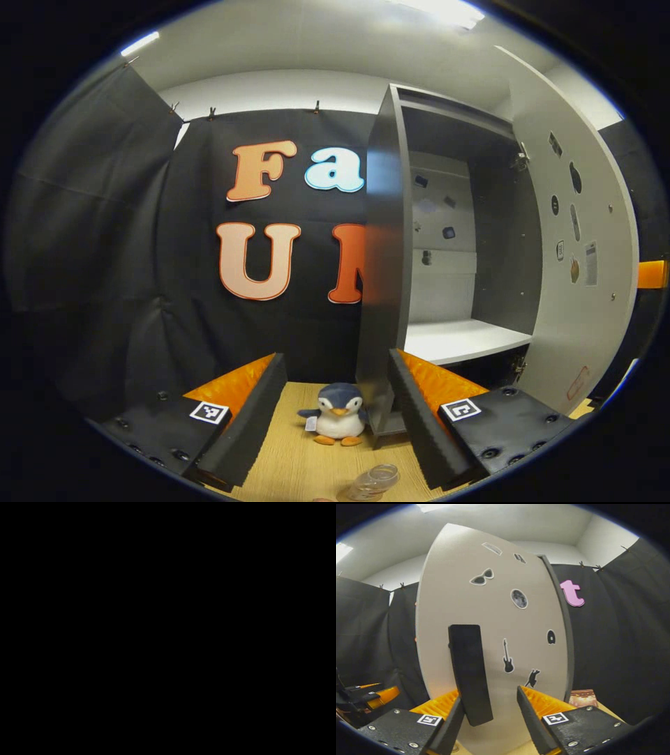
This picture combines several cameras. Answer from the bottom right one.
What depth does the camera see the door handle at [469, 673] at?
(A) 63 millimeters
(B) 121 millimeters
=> (B) 121 millimeters
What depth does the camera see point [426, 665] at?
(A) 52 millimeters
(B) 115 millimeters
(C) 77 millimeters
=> (B) 115 millimeters
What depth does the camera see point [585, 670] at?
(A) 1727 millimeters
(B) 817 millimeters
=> (B) 817 millimeters
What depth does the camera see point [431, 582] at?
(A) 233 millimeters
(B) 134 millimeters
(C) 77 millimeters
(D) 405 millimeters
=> (B) 134 millimeters
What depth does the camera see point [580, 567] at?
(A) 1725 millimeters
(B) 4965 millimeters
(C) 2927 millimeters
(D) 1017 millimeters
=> (D) 1017 millimeters
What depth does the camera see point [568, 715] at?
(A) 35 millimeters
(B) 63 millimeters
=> (B) 63 millimeters
